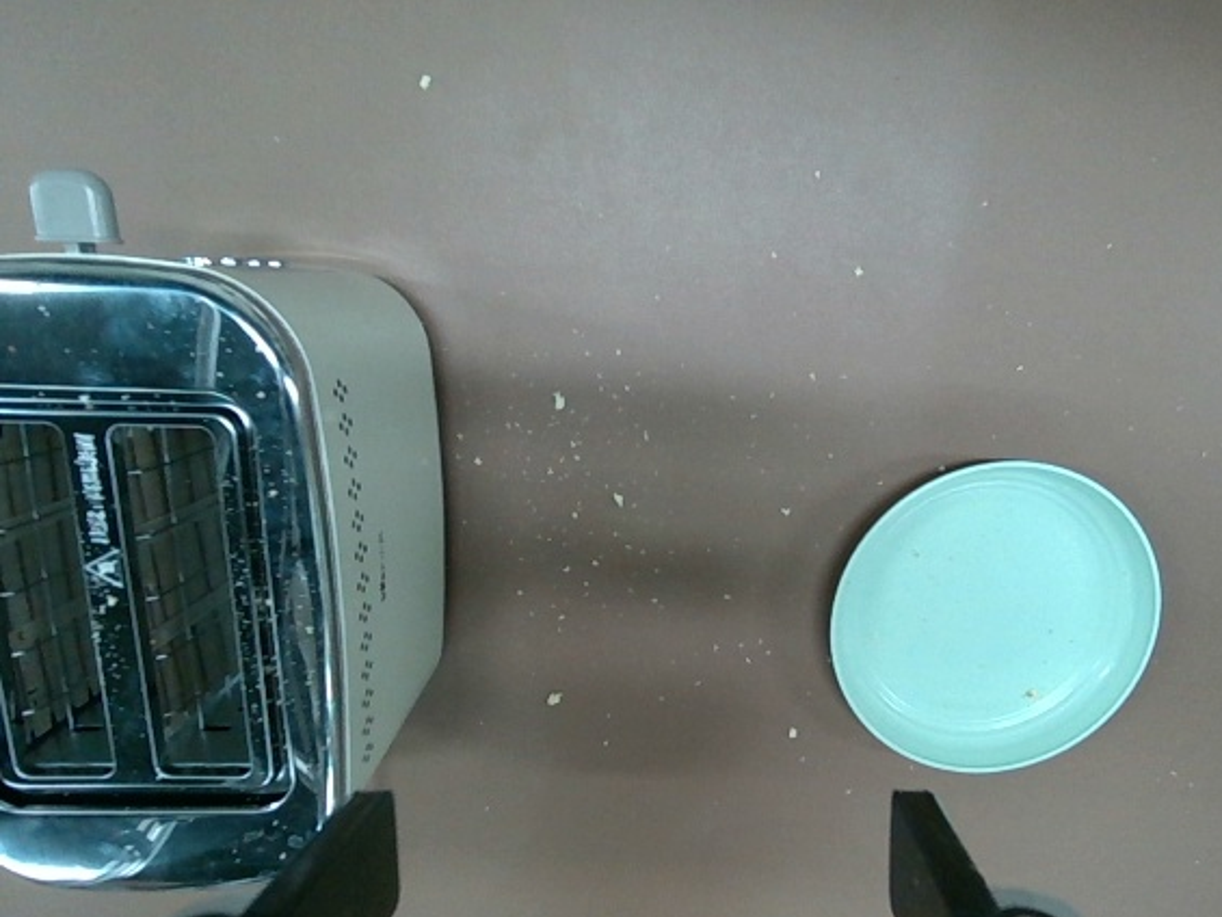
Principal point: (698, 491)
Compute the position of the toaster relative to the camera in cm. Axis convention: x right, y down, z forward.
(-16.6, -1.0, 29.0)
